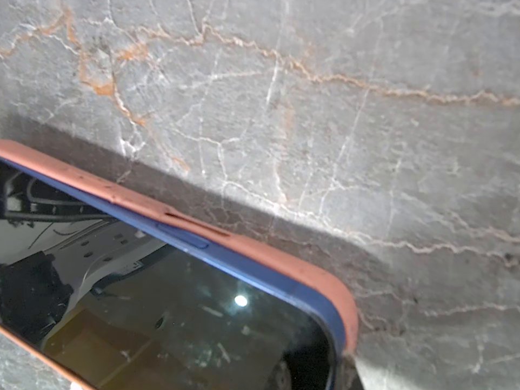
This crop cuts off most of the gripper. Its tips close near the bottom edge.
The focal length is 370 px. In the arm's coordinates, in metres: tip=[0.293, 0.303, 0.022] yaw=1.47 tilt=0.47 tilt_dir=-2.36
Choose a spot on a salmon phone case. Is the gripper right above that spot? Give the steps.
Salmon phone case: pixel (288, 269)
Where the gripper would land: (307, 384)
Offset right in the picture ~ -0.008 m
Offset up in the picture ~ 0.026 m
Picture right, in the arm's axes = (cos(yaw), sin(yaw)) = (cos(1.47), sin(1.47)) = (0.101, 0.995)
Picture up, in the arm's axes = (-sin(yaw), cos(yaw)) = (-0.995, 0.101)
Move = offset right * picture right + offset up * picture up = -0.008 * (0.101, 0.995) + 0.026 * (-0.995, 0.101) = (-0.027, -0.005) m
Goal = tip + move = (0.293, 0.303) + (-0.027, -0.005) = (0.266, 0.298) m
Distance to move = sqrt((-0.027)**2 + (-0.005)**2) = 0.027 m
Lined up (within 0.02 m)? 0.027 >= 0.02, so no
